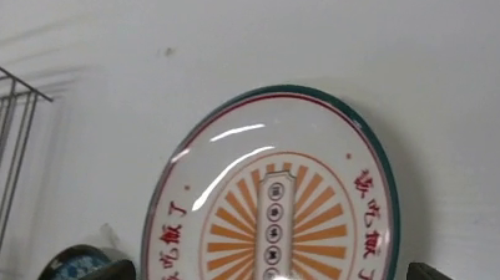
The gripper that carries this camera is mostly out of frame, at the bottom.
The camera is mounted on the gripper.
Q1. what depth is the white plate seen at (269, 249) at
Report lengths in centimetres. Round it.
A1. 32 cm

